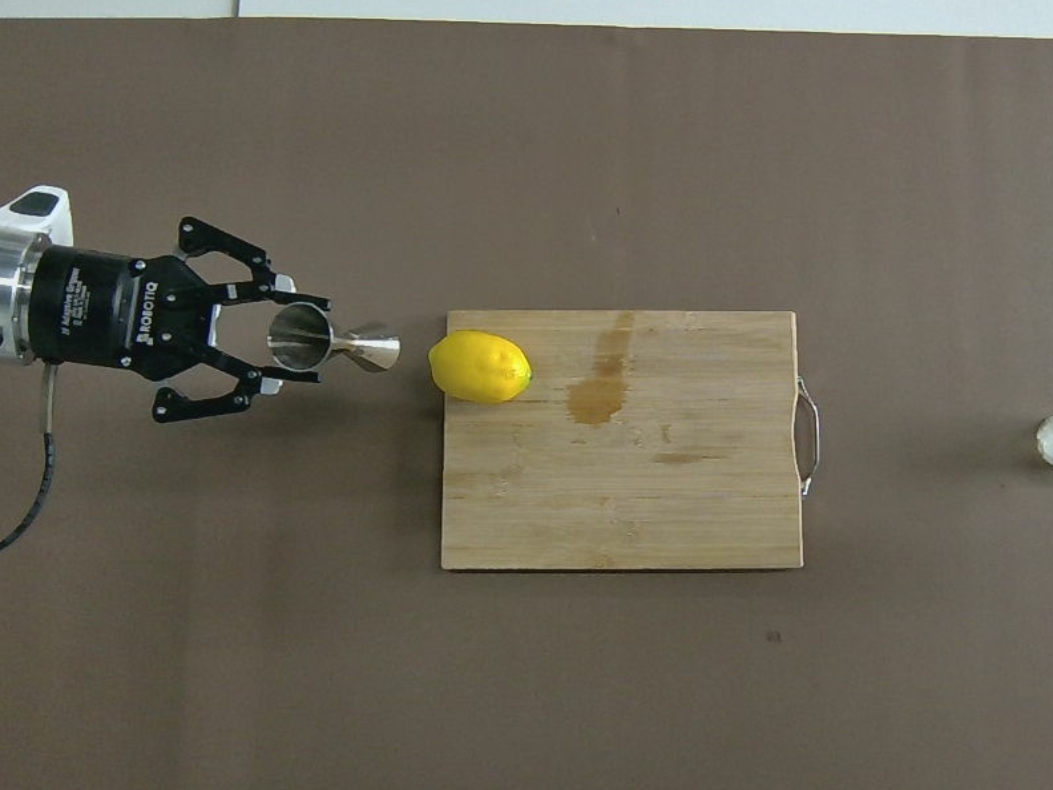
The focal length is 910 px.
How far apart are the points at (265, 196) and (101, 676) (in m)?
0.471
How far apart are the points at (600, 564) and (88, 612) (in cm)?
47.1
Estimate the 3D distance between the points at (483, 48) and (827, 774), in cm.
77.6
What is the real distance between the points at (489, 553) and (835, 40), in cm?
61.8
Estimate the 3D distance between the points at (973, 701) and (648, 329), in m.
0.461
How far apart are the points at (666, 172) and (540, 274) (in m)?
0.163
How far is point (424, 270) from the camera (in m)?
0.894
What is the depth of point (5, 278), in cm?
56.5
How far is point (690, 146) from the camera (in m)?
0.922
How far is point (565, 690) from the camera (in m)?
0.842
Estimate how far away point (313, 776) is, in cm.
82.4
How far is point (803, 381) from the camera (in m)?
0.871
